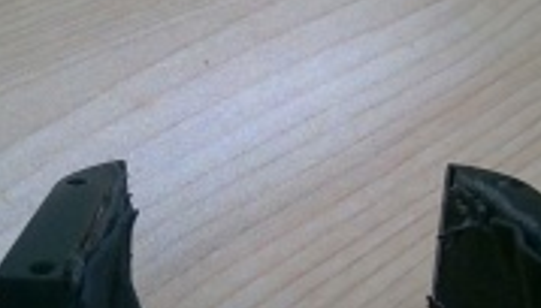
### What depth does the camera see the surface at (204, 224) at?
about 150mm

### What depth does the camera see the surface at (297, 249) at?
about 156mm

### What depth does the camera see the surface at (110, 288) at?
about 85mm

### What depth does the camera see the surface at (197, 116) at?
about 160mm

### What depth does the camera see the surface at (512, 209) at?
about 87mm

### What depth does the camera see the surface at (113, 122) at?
about 151mm

